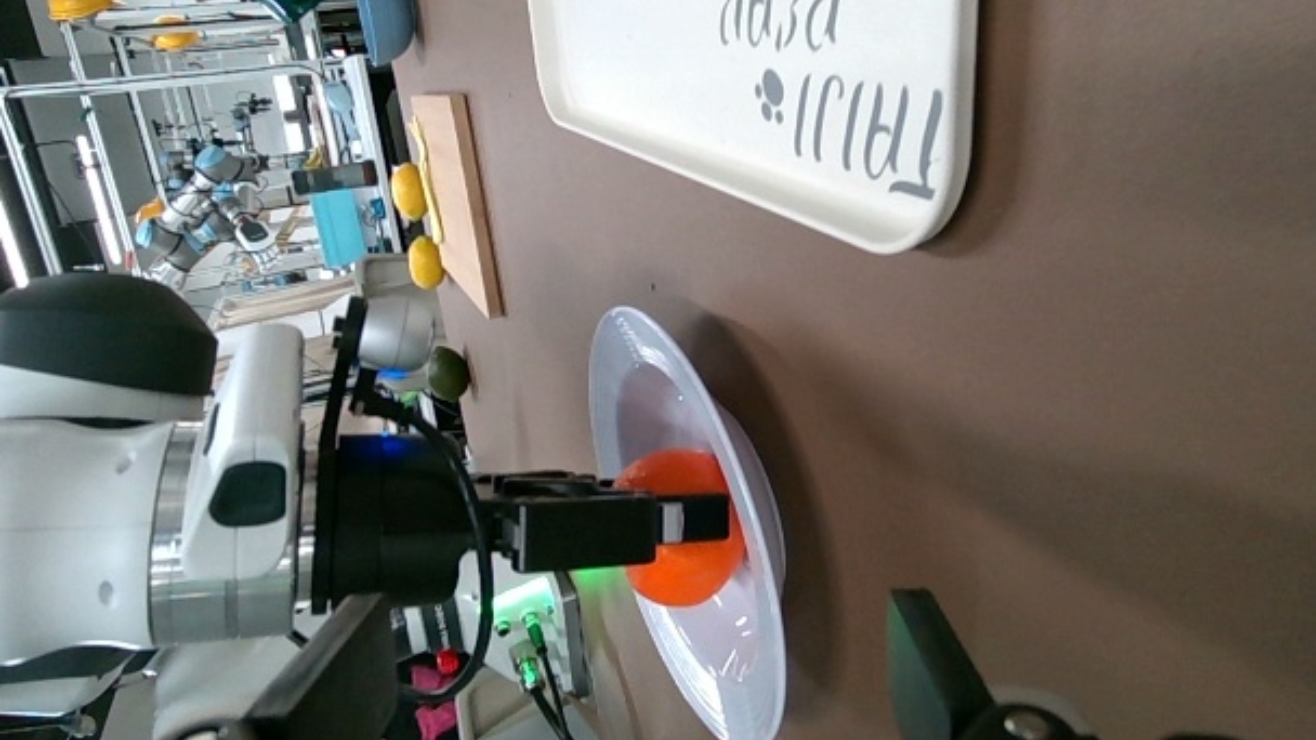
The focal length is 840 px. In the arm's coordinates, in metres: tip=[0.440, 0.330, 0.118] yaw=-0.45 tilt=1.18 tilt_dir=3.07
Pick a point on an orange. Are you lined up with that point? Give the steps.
Orange: at (685, 574)
Where the gripper would land if lowered straight down: (1086, 446)
Offset right in the picture ~ -0.149 m
Offset up in the picture ~ -0.156 m
Picture right, in the arm's axes = (cos(yaw), sin(yaw)) = (cos(-0.45), sin(-0.45)) = (0.900, -0.435)
Picture up, in the arm's axes = (-sin(yaw), cos(yaw)) = (0.435, 0.900)
Move = offset right * picture right + offset up * picture up = -0.149 * (0.900, -0.435) + (-0.156) * (0.435, 0.900) = (-0.202, -0.076) m
Target = tip + move = (0.440, 0.330) + (-0.202, -0.076) = (0.238, 0.254) m
Length of the move = sqrt((-0.202)**2 + (-0.076)**2) = 0.216 m
Lined up (within 0.02 m)? 0.216 >= 0.02, so no
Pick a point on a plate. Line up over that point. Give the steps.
Plate: at (724, 652)
Where the gripper would land if lowered straight down: (1086, 446)
Offset right in the picture ~ -0.151 m
Offset up in the picture ~ -0.221 m
Picture right, in the arm's axes = (cos(yaw), sin(yaw)) = (cos(-0.45), sin(-0.45)) = (0.900, -0.435)
Picture up, in the arm's axes = (-sin(yaw), cos(yaw)) = (0.435, 0.900)
Move = offset right * picture right + offset up * picture up = -0.151 * (0.900, -0.435) + (-0.221) * (0.435, 0.900) = (-0.232, -0.133) m
Target = tip + move = (0.440, 0.330) + (-0.232, -0.133) = (0.208, 0.197) m
Length of the move = sqrt((-0.232)**2 + (-0.133)**2) = 0.267 m
Already lined up (within 0.02 m)? 0.267 >= 0.02, so no
